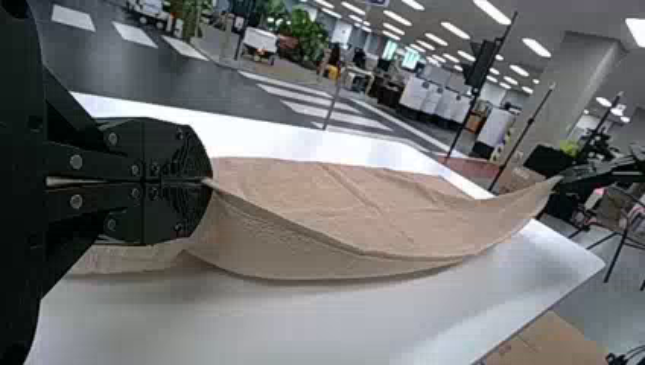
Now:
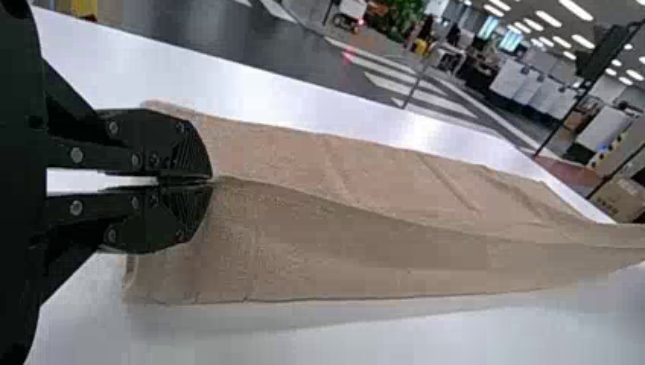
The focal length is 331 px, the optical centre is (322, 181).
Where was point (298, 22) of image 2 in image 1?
[210, 59]
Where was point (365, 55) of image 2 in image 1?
[281, 85]
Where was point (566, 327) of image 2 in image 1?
[460, 290]
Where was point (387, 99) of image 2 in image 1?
[307, 123]
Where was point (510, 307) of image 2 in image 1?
[411, 283]
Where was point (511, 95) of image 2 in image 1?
[418, 107]
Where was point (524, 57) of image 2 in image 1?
[422, 72]
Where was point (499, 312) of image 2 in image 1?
[401, 288]
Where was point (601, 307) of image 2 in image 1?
[489, 269]
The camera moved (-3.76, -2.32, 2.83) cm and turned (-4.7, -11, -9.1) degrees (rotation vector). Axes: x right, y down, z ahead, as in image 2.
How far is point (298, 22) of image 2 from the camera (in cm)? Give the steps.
Same point in image 1: (210, 59)
Lens distortion: small
Without the rotation = (210, 59) rotated by (4.7, 11, 9.1) degrees = (297, 21)
Parallax in x = 297 - 298 = -1 px, too small to triangulate
Depth by eye ≈ 657.1 cm
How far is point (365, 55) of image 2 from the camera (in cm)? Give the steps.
Same point in image 1: (281, 85)
Lens distortion: small
Without the rotation = (281, 85) rotated by (4.7, 11, 9.1) degrees = (363, 55)
Parallax in x = 363 - 365 = -2 px, too small to triangulate
Depth by eye ≈ 632.7 cm
